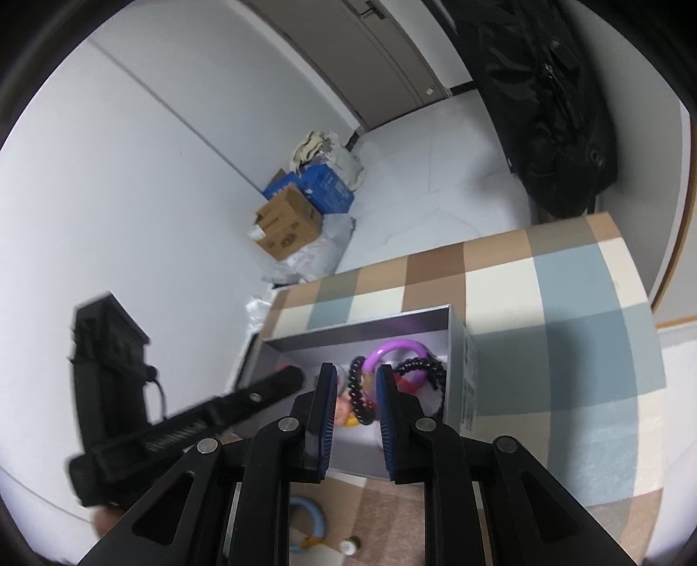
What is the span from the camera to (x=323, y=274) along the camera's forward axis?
1.06 m

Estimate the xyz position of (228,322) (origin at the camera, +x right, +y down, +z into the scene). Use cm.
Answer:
(-53.8, 8.4, 104.8)

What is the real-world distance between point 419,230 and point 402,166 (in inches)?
24.00

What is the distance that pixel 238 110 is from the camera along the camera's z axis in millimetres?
1144

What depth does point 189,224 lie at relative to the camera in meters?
0.93

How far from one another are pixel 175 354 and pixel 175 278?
0.29 meters

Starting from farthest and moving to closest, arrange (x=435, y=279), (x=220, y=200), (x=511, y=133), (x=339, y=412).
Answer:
(x=220, y=200)
(x=511, y=133)
(x=435, y=279)
(x=339, y=412)

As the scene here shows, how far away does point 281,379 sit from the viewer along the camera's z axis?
6.40 inches

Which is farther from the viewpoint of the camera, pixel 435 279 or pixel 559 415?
pixel 435 279

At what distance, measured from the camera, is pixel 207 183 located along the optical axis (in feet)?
3.30

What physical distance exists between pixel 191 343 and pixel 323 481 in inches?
37.11

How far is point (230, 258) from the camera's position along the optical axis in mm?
1086

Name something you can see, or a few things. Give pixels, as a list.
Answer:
- purple bangle [399, 344]
- light blue bangle [312, 518]
- small white charm [349, 547]
- black bead bracelet [360, 392]

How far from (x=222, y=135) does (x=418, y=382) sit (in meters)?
1.48

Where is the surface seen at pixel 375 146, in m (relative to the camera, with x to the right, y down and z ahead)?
(0.144, -1.167, 1.761)

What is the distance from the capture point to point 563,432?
0.11 meters

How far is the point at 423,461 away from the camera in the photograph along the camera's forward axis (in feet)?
0.21

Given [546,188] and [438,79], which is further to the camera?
[438,79]
